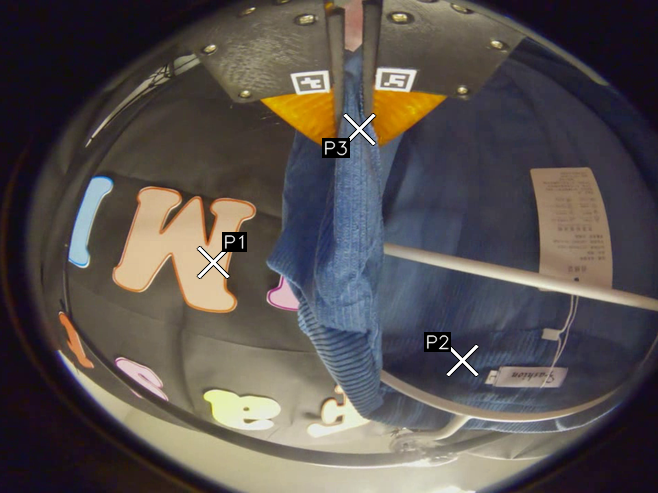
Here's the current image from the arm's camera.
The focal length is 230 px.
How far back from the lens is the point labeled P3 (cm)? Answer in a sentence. The camera sees the point labeled P3 at a depth of 9.3 centimeters.
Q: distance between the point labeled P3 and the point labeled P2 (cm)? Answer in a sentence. Going straight from the point labeled P3 to the point labeled P2 covers 14.5 centimeters.
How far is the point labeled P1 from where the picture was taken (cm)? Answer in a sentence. The point labeled P1 is at a depth of 43.5 centimeters.
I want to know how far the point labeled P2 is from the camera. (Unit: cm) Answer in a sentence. Along the camera's viewing axis, the point labeled P2 is 8.3 centimeters out.
